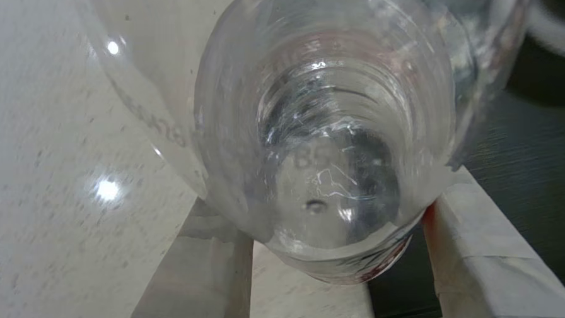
In this picture, how far from the camera is the point at [157, 218]? [cm] Answer: The distance between the lens and the point at [157, 218] is 28.5 centimeters.
In this picture, how far from the camera is the point at [28, 150]? [cm] Answer: The distance between the lens and the point at [28, 150] is 31.8 centimeters.
In this picture, how far from the camera is the point at [417, 285]? [cm] Answer: The distance between the lens and the point at [417, 285] is 23.9 centimeters.
In this picture, how far from the camera is the point at [545, 19]? [cm] Answer: The distance between the lens and the point at [545, 19] is 27.2 centimeters.
